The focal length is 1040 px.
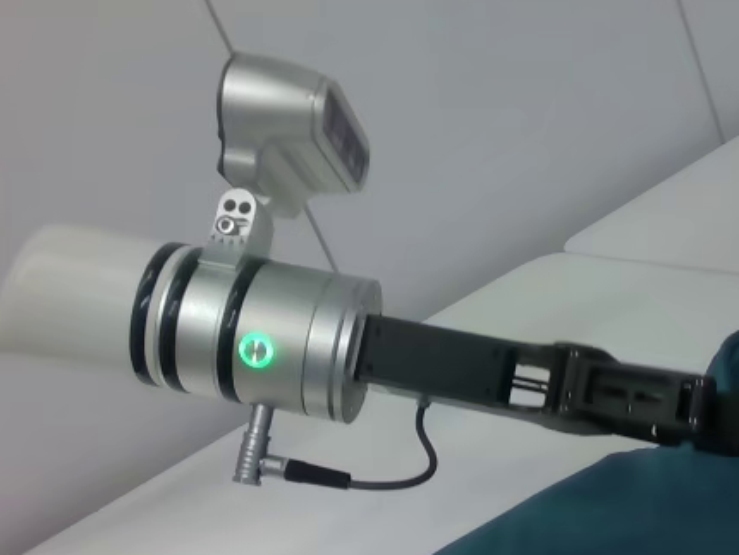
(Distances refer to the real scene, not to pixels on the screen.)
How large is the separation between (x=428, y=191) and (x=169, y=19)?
0.25 meters

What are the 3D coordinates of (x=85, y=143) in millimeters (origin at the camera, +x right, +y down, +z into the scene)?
(-206, -97, 783)

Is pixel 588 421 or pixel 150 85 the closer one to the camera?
pixel 588 421

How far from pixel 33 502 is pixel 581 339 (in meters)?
0.43

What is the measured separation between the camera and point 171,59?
79.4 centimetres

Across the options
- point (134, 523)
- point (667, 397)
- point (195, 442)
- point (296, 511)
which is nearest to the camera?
point (667, 397)

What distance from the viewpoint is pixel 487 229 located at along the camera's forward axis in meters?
0.91

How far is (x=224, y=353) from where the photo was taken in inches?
14.78

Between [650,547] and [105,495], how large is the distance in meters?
0.52

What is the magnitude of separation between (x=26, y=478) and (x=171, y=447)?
107mm

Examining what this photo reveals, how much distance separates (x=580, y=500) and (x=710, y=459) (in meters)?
0.06

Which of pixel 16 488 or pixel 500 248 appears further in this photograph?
pixel 500 248

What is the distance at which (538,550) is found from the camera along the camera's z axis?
0.44 metres

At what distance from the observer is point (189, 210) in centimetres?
81.9

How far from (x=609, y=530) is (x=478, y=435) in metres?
0.18

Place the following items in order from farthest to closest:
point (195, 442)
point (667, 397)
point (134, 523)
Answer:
point (195, 442), point (134, 523), point (667, 397)

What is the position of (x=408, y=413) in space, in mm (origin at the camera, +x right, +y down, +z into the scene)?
(26, 92, 697)

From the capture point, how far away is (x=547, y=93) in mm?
902

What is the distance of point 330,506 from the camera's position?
0.62 m

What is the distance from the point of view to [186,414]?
84.0 cm

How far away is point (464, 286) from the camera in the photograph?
0.91 m

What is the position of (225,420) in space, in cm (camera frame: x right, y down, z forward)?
(-11.6, 11.6, 85.0)

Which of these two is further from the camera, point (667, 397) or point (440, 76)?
point (440, 76)
